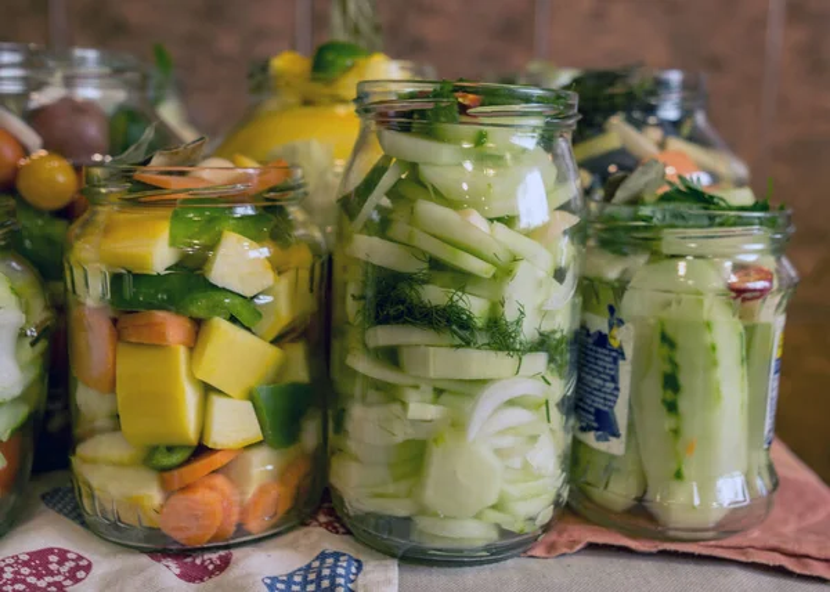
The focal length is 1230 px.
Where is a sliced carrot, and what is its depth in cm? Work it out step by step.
Position in the image: (93, 347)
Opposite edges: (85, 306), (100, 392)
Apparent size = sqrt((100 - 85)^2 + (392 - 306)^2) = 87 px
Physical size ≈ 3.2 cm
Depth = focal length * physical size / apparent size = 1230 * 3.2 / 87 = 45.2 cm
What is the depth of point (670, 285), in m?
0.470
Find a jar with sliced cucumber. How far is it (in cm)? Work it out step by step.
Position in the image: (454, 318)
Opposite edges: (441, 559), (466, 86)
Apparent size = sqrt((466 - 441)^2 + (559 - 86)^2) = 474 px
Physical size ≈ 17.3 cm
Depth = focal length * physical size / apparent size = 1230 * 17.3 / 474 = 44.9 cm
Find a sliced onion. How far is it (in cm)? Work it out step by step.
Position in the image: (500, 399)
Opposite edges: (468, 423), (534, 379)
Apparent size = sqrt((534 - 468)^2 + (423 - 379)^2) = 79 px
Physical size ≈ 2.9 cm
Depth = focal length * physical size / apparent size = 1230 * 2.9 / 79 = 45.2 cm
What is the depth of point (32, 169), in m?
0.488
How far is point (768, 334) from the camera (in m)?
0.484
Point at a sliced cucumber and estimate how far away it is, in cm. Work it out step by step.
Position in the image: (469, 363)
Opposite edges: (399, 358), (547, 365)
Apparent size = sqrt((547 - 399)^2 + (365 - 358)^2) = 148 px
Physical size ≈ 5.3 cm
Depth = focal length * physical size / apparent size = 1230 * 5.3 / 148 = 44.0 cm
